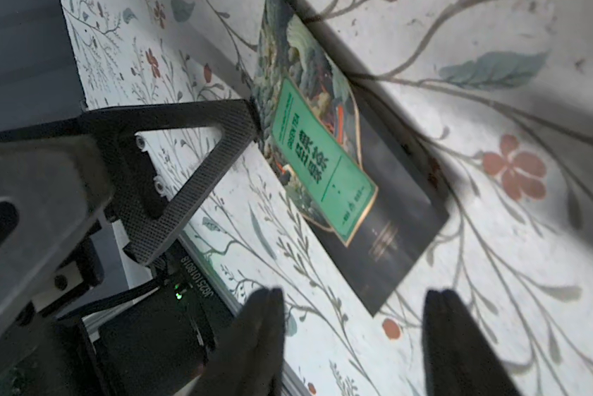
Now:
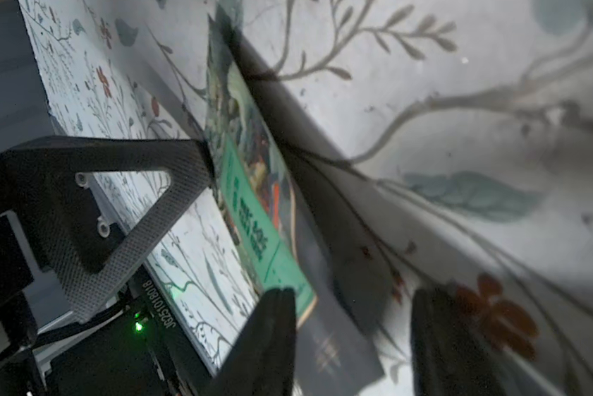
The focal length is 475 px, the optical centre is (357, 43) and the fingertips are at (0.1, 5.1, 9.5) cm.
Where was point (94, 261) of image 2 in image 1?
[154, 210]
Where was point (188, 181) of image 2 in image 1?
[237, 133]
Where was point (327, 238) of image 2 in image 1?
[389, 137]
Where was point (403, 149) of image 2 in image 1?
[439, 48]
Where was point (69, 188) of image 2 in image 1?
[131, 149]
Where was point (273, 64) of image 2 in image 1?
[326, 5]
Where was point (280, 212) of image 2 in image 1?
[346, 127]
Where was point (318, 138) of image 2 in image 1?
[366, 59]
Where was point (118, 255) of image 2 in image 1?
[175, 202]
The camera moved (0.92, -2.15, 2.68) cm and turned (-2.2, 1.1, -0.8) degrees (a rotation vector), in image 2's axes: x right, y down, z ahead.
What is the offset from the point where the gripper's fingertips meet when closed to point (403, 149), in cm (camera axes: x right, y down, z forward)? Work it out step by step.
Match in image 1: (439, 48)
Lens distortion: small
Without the rotation = (439, 48) rotated by (2.2, -1.1, 0.8) degrees = (430, 31)
Parallax in y = 31 - 149 = -118 px
Pixels from centre = 31 - 43 = -12 px
Depth = (focal length × move down - pixels from centre × move ahead) / parallax = (475 × (-2.15) - (-12) × 2.68) / (-118) = (-1021.25 - (-32.16)) / (-118) = -989.09 / (-118) = 8.4 cm
Right of the camera ≈ 0.8 cm
Down from the camera ≈ 1.7 cm
From the fingertips = (right, down, depth) - fingertips = (0.8, 1.7, 8.4) - (0.1, 5.1, 9.5) = (0.7, -3.4, -1.1) cm
Would the fingertips close on that exact spot? no
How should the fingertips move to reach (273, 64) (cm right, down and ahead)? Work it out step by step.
Match in image 1: (326, 5)
Lens distortion: small
Without the rotation = (326, 5) rotated by (2.2, -1.1, 0.8) degrees = (317, -14)
Parallax in y = -14 - 64 = -78 px
Pixels from centre = -14 - 43 = -57 px
Depth = (focal length × move down - pixels from centre × move ahead) / parallax = (475 × (-2.15) - (-57) × 2.68) / (-78) = (-1021.25 - (-152.76)) / (-78) = -868.49 / (-78) = 11.1 cm
Right of the camera = (x - centre x) × depth / focal length = (273 - 357) × 11.1 / 475 = -2.0 cm
Down from the camera = (y - centre y) × depth / focal length = (64 - 43) × 11.1 / 475 = 0.5 cm
From the fingertips = (right, down, depth) - fingertips = (-2.0, 0.5, 11.1) - (0.1, 5.1, 9.5) = (-2.1, -4.6, 1.6) cm
Would the fingertips close on that exact spot? no
